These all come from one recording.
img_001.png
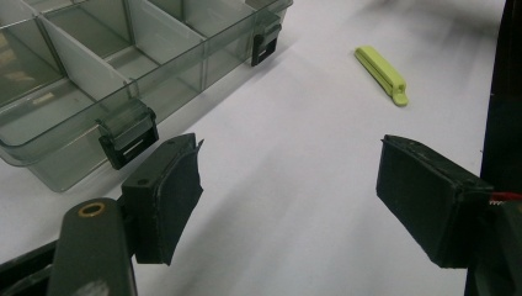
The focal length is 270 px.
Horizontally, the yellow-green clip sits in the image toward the right.
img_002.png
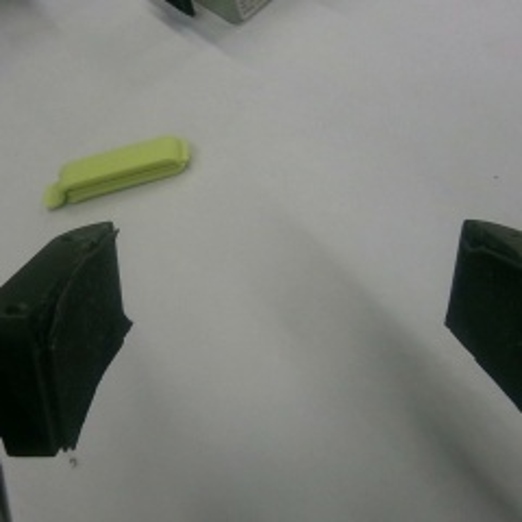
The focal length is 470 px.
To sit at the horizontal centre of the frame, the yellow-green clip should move right.
